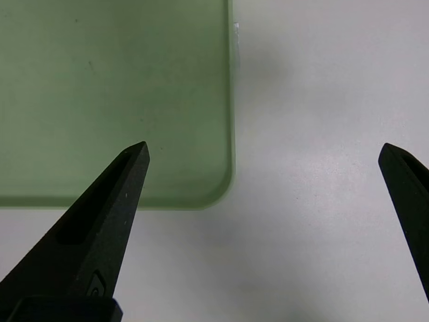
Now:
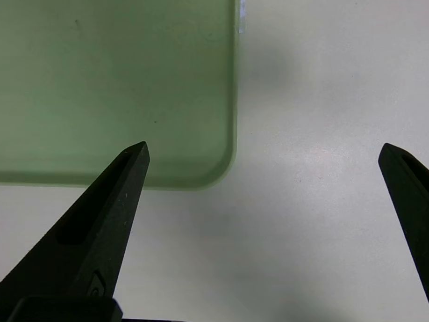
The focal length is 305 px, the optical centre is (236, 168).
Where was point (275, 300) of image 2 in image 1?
[277, 310]
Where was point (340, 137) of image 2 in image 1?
[333, 156]
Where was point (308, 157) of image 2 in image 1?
[304, 175]
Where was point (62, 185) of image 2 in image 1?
hidden
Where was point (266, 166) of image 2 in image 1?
[265, 184]
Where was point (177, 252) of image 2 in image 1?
[184, 266]
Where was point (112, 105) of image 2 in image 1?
[122, 132]
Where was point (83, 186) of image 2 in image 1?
hidden
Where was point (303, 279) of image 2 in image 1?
[304, 290]
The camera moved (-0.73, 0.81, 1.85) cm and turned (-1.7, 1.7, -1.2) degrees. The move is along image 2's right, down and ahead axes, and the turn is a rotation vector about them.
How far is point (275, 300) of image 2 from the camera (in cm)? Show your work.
In image 1: (277, 310)
Lens distortion: small
Without the rotation = (277, 310) rotated by (1.7, -1.7, 1.2) degrees = (265, 299)
Shift in x = 265 - 275 = -10 px
Pixels from centre = 265 - 236 = 29 px
Depth = (focal length * move right - pixels from centre * move ahead) / shift = (305 * (-0.73) - 29 * 1.85) / (-10) = (-222.65 - 53.65) / (-10) = -276.3 / (-10) = 27.6 cm
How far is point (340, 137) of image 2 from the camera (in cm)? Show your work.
In image 1: (333, 156)
Lens distortion: small
Without the rotation = (333, 156) rotated by (1.7, -1.7, 1.2) degrees = (324, 149)
Shift in x = 324 - 340 = -16 px
Pixels from centre = 324 - 236 = 88 px
Depth = (focal length * move right - pixels from centre * move ahead) / shift = (305 * (-0.73) - 88 * 1.85) / (-16) = (-222.65 - 162.8) / (-16) = -385.45 / (-16) = 24.1 cm
